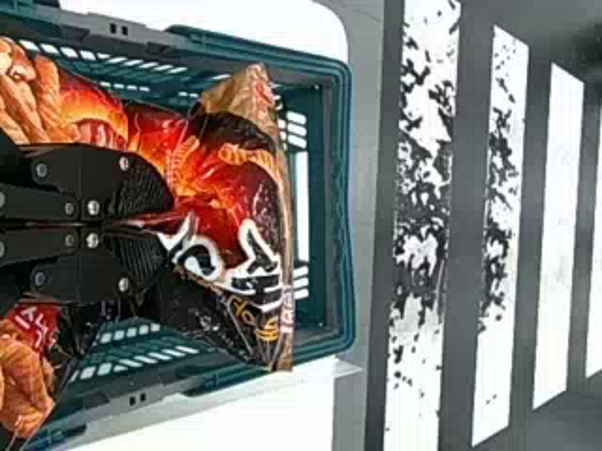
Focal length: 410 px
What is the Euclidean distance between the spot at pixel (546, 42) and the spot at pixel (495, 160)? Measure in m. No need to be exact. 1.0
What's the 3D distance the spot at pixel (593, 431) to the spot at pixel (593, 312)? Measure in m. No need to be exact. 1.0
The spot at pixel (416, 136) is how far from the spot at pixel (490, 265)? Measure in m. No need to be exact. 0.9
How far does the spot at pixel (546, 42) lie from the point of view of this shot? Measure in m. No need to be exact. 2.5
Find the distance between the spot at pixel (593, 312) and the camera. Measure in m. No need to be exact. 3.2
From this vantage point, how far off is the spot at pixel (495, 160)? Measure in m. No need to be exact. 2.2
